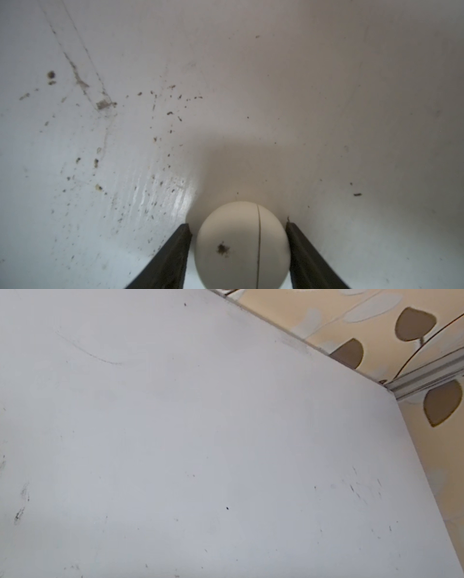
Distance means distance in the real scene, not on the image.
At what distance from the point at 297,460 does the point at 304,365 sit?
17.5cm

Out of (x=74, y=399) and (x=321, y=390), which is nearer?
(x=74, y=399)

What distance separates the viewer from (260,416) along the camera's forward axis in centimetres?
47.2

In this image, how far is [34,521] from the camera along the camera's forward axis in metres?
0.21

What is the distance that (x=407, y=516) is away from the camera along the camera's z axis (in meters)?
0.70

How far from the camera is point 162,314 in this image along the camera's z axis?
401 millimetres

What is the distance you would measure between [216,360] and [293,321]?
255 mm

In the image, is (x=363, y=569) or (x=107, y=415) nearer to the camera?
(x=107, y=415)

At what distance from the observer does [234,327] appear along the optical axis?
508mm

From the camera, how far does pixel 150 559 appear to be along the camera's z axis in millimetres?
272

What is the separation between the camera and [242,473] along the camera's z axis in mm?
403

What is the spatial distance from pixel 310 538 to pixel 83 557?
0.28 metres

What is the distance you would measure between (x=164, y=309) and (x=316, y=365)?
0.32 m

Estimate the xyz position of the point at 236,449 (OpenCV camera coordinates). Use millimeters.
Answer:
(0, 16, 411)

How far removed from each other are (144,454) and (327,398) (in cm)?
39.5

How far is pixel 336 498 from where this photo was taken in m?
0.54

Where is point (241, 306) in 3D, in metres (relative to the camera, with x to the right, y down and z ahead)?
(0.006, -0.167, 0.598)

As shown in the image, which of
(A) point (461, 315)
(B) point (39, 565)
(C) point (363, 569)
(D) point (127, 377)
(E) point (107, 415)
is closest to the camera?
(B) point (39, 565)

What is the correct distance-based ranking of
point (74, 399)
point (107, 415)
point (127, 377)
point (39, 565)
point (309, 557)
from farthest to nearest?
1. point (309, 557)
2. point (127, 377)
3. point (107, 415)
4. point (74, 399)
5. point (39, 565)

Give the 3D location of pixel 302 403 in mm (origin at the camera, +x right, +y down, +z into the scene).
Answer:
(83, -36, 574)

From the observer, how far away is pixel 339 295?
648 mm

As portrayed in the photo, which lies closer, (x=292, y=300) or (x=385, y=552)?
(x=385, y=552)

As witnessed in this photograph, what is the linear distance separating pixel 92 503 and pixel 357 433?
0.51m
